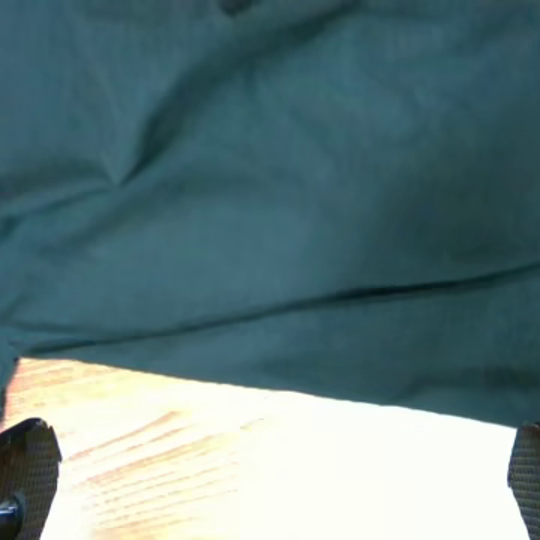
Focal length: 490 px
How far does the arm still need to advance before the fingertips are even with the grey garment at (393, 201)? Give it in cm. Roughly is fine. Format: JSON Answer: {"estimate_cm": 17}
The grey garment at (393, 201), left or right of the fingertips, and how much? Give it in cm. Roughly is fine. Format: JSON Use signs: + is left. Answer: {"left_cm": -6}
